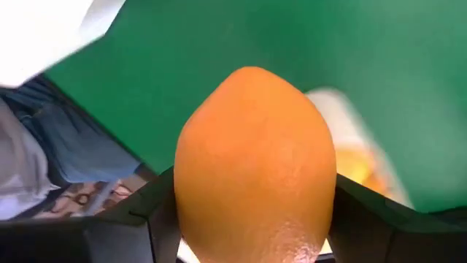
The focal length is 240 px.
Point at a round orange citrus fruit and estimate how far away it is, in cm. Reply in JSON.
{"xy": [254, 164], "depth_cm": 6.8}
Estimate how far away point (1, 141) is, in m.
0.550
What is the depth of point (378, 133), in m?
0.198
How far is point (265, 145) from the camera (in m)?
0.069
